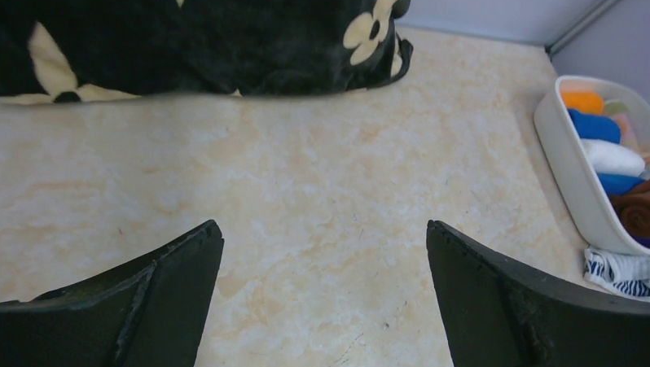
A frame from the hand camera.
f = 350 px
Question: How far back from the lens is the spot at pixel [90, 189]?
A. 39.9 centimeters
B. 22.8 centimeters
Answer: A.

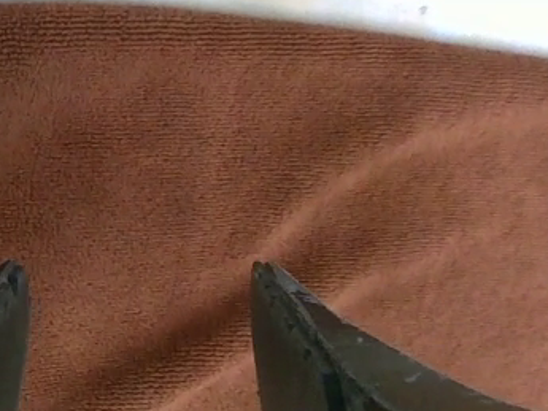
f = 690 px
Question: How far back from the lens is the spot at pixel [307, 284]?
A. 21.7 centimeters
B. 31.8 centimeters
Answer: A.

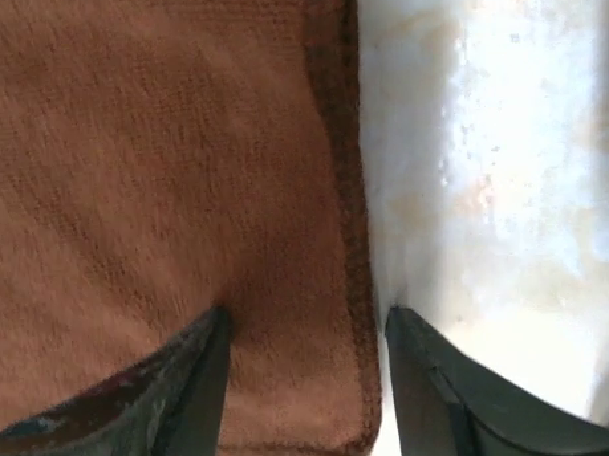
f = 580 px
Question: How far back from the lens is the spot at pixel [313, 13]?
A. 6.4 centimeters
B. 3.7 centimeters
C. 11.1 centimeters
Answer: C.

